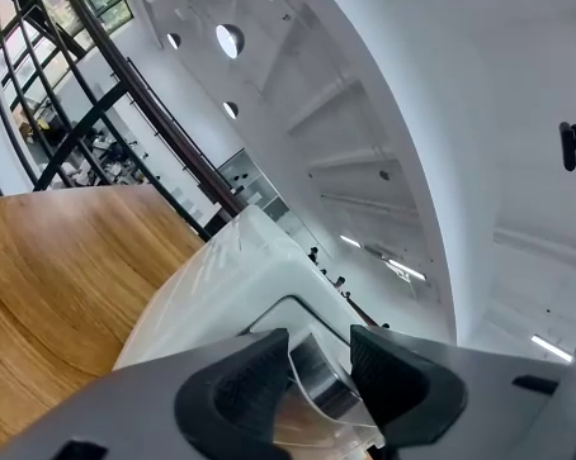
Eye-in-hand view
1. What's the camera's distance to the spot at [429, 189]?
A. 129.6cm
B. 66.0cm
A.
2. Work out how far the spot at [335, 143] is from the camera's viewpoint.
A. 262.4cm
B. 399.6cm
B.
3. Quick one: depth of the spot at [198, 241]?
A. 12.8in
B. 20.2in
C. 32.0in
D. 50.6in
C.
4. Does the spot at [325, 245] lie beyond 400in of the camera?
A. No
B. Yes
A.
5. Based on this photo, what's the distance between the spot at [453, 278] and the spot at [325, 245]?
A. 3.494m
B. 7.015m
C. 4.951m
C.
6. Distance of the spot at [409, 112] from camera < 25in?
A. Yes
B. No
B.
